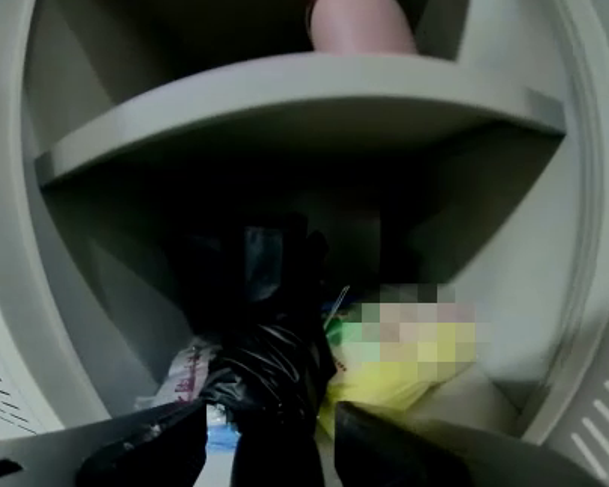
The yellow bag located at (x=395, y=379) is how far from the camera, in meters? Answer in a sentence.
The yellow bag located at (x=395, y=379) appears at a camera distance of 0.167 m.
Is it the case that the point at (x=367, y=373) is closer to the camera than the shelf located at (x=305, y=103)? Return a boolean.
False
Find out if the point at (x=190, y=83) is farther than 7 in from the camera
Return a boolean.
False
